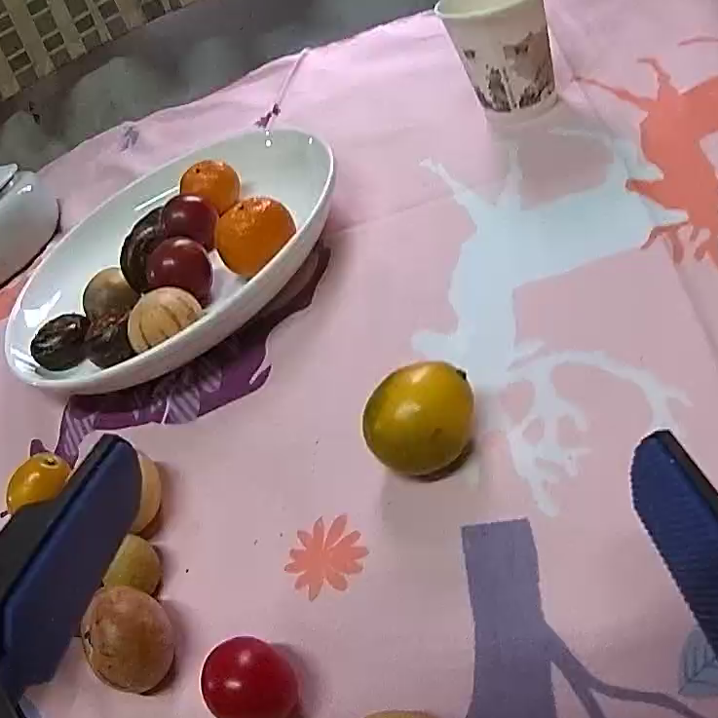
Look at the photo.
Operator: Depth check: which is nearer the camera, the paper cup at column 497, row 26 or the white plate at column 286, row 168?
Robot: the paper cup
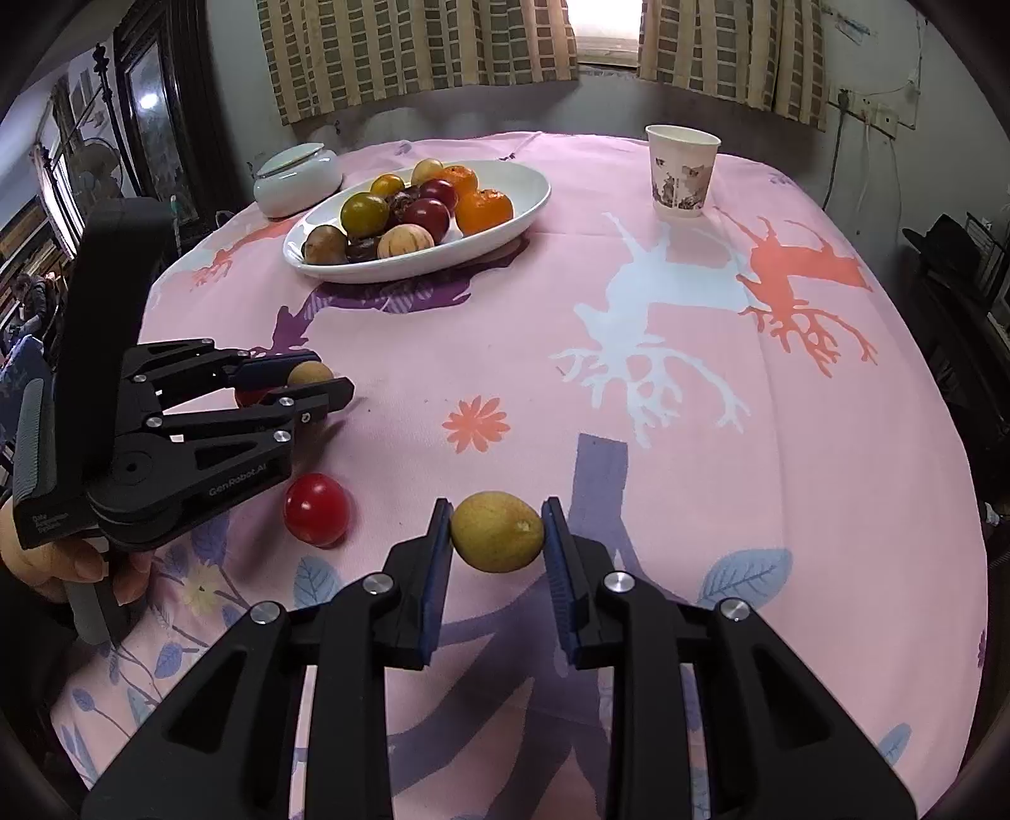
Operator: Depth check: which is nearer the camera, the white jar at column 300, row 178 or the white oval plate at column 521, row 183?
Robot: the white oval plate
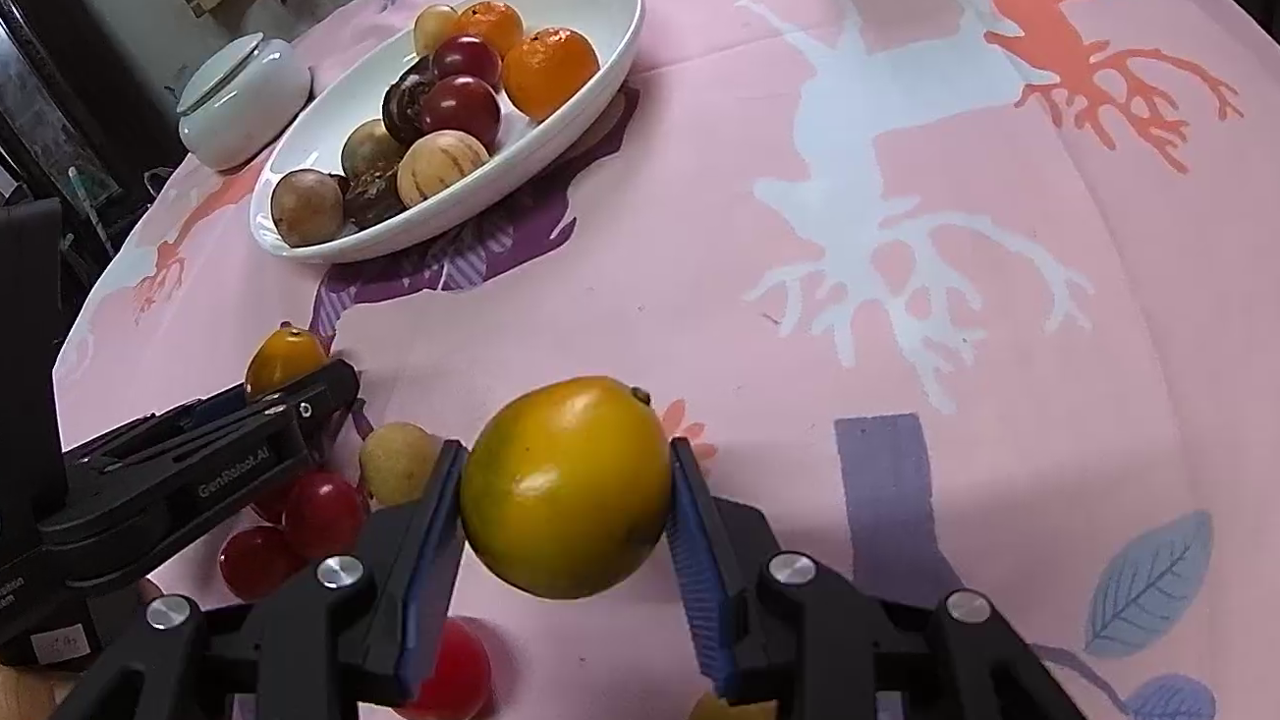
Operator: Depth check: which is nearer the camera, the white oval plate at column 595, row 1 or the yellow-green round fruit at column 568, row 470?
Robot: the yellow-green round fruit
